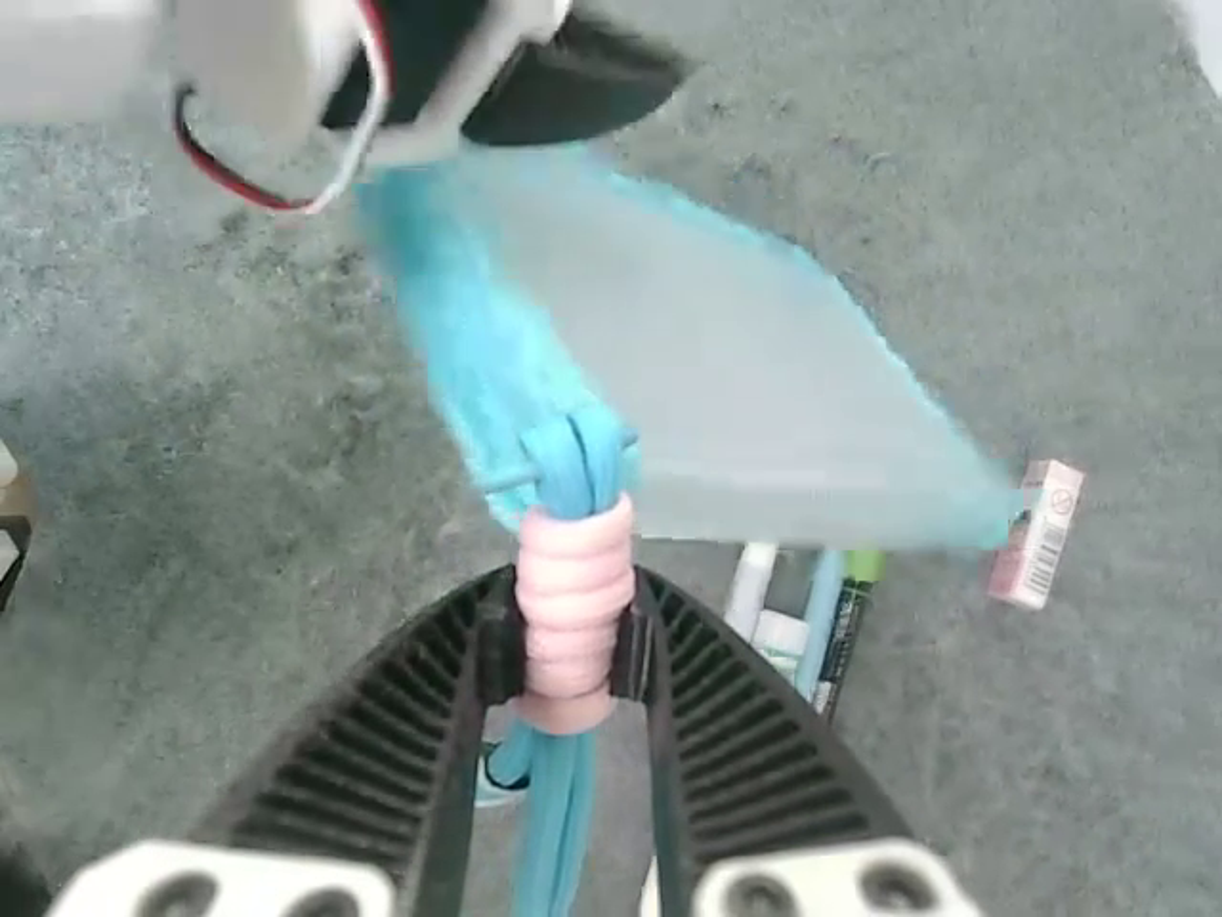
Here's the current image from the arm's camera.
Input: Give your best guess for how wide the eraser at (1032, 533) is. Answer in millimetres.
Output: About 25 millimetres.
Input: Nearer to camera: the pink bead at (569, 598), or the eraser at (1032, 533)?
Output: The pink bead.
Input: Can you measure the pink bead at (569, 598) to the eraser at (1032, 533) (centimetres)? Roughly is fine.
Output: About 30 centimetres.
